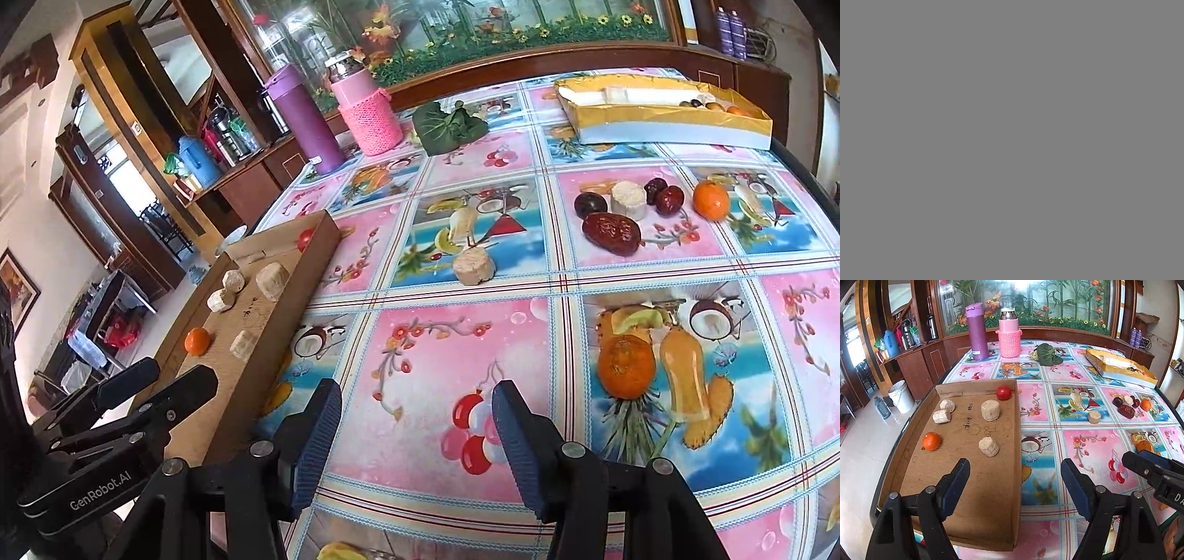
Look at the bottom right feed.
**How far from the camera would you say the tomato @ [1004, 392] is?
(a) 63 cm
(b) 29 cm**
(b) 29 cm

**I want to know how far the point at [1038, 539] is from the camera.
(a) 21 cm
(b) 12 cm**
(b) 12 cm

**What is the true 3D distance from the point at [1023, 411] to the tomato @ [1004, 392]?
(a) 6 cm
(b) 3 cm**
(a) 6 cm

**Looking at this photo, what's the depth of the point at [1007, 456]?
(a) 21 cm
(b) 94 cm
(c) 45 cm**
(a) 21 cm

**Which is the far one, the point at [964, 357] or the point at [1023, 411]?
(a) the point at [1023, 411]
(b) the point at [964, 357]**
(b) the point at [964, 357]

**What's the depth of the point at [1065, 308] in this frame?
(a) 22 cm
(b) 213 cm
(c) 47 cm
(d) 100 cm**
(d) 100 cm

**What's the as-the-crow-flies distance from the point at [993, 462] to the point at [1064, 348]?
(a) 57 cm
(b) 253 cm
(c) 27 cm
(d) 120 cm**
(a) 57 cm

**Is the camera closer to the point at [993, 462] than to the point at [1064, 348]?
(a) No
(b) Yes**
(b) Yes

